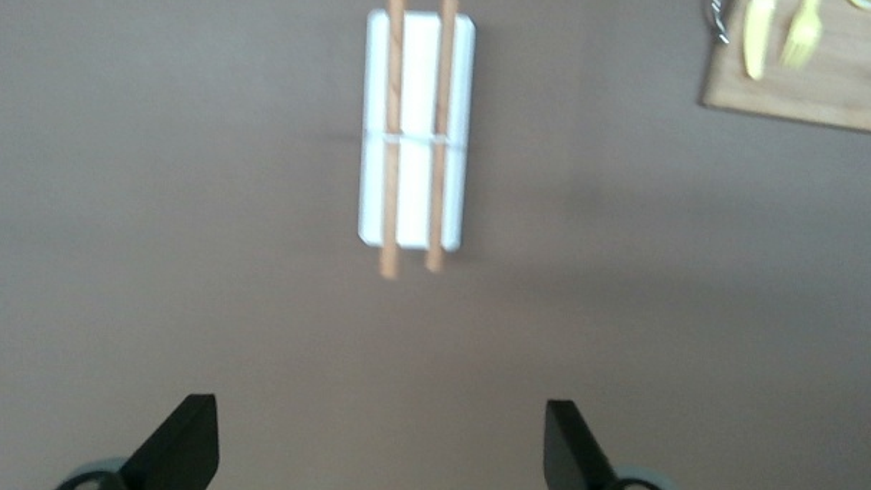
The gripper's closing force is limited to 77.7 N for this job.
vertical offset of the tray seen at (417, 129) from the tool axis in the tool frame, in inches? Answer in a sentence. Offset is 4.6 in up.
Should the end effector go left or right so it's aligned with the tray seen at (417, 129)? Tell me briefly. The tray seen at (417, 129)? right.
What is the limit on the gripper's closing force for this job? The closing force is limited to 77.7 N.
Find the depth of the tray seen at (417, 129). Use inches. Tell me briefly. 21.5 in from the camera.
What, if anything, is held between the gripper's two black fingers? The gripper is holding nothing.
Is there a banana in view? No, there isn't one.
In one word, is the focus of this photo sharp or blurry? Blurry
